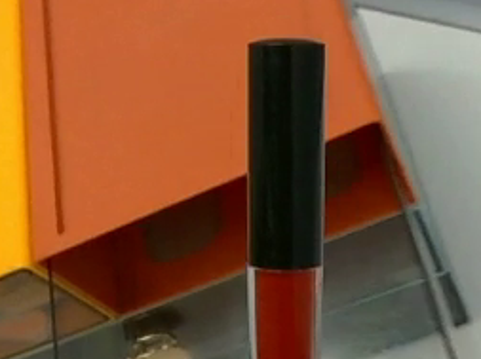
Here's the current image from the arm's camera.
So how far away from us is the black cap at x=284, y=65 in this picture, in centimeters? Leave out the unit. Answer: 11.2
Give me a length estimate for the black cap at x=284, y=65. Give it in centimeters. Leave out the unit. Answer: 3.5
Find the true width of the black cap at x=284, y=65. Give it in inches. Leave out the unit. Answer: 0.4
